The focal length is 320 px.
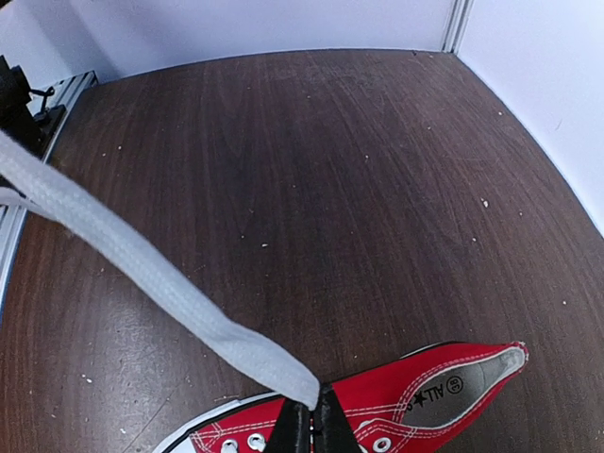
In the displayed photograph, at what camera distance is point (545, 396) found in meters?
0.20

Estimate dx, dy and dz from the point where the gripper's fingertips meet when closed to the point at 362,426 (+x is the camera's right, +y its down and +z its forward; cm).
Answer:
(2.7, 4.9, 4.9)

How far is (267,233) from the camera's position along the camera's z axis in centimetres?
28.1

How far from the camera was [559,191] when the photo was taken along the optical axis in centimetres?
33.2

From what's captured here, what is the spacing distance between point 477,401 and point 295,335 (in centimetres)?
13.7

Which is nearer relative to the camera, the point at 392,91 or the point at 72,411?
the point at 72,411

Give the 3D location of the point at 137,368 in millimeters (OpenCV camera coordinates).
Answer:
(-131, 111, 207)

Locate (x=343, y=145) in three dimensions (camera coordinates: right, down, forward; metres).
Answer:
(0.041, -0.088, 0.350)

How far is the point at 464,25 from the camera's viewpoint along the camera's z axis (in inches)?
20.00

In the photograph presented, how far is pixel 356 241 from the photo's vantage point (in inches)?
11.02

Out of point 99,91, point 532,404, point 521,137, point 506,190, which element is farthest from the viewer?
point 99,91

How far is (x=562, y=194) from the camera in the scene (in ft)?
1.08

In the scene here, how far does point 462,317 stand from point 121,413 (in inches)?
11.20

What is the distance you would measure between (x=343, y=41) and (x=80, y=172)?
49.6cm

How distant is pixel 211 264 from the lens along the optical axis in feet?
0.86

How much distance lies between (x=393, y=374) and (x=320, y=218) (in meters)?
0.16

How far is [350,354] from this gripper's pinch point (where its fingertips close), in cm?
14.1

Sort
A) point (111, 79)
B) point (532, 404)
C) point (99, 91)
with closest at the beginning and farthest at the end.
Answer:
point (532, 404) → point (99, 91) → point (111, 79)

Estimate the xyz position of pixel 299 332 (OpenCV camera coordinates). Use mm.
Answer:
(-5, 81, 232)

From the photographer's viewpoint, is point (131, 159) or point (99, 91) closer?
point (131, 159)

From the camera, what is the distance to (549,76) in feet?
1.16

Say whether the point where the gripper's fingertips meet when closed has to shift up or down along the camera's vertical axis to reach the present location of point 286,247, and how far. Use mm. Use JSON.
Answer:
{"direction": "up", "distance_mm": 35}

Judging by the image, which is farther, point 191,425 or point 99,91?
point 99,91

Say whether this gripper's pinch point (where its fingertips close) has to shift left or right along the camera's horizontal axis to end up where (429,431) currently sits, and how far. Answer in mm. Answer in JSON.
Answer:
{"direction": "right", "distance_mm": 65}

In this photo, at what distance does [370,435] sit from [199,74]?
0.50m

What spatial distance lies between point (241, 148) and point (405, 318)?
241 millimetres

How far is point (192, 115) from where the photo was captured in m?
0.38
